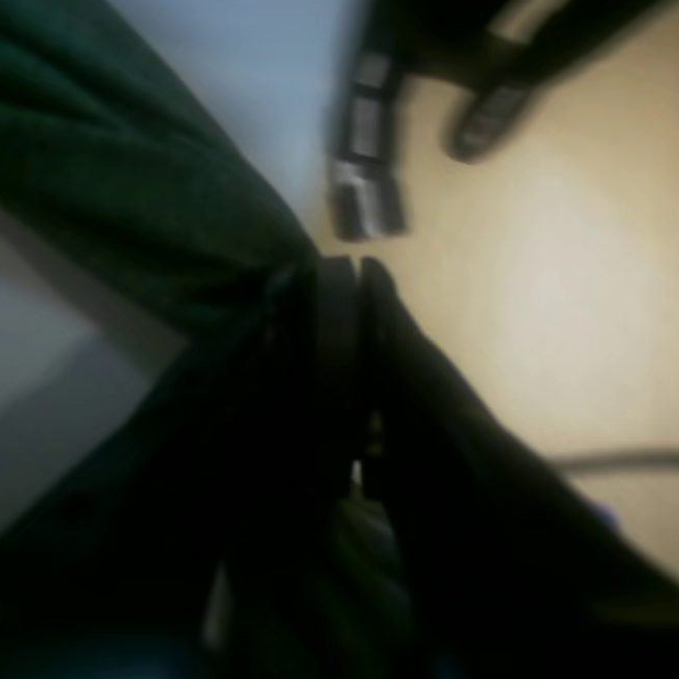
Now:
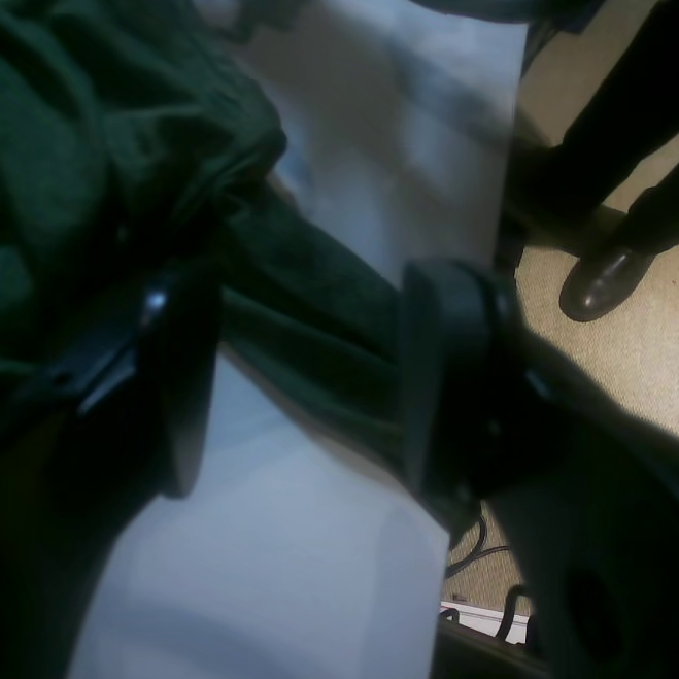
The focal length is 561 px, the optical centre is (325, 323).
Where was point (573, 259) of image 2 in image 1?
[460, 85]
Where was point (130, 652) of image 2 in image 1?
out of view
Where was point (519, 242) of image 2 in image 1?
[405, 64]
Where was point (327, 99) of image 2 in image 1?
out of view
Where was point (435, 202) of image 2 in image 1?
out of view
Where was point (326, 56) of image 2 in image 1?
out of view
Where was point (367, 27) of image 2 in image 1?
out of view
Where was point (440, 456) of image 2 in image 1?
on the gripper
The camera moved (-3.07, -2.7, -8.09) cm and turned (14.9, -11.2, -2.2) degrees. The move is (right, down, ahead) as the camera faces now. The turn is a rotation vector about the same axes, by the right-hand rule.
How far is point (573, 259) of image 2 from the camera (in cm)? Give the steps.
Same point in image 1: (460, 85)
Lens distortion: small
Without the rotation = (460, 85) rotated by (-14.9, 11.2, 2.2) degrees = (576, 241)
Shift in y = 241 − 259 = -18 px
Pixels from centre = 241 − 323 = -82 px
Depth = (focal length × move down − pixels from centre × move ahead) ÷ shift = (561 × (-2.7) − (-82) × (-8.09)) ÷ (-18) = (-1514.7 − 663.38) ÷ (-18) = -2178.08 ÷ (-18) = 121.0 cm
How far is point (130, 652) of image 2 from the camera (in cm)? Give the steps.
Same point in image 1: out of view, so can't triangulate
Depth by eye ≈ 16.2 cm
